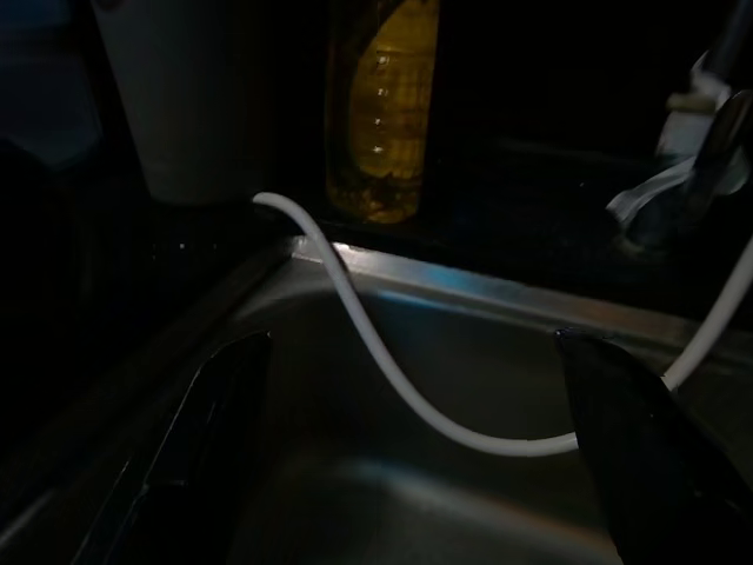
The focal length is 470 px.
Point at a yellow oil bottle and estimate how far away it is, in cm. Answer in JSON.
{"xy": [384, 111], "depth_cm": 33.6}
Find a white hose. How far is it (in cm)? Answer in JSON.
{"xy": [388, 376], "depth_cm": 32.4}
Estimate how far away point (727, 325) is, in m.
0.290
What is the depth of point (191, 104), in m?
0.324
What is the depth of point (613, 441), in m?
0.082
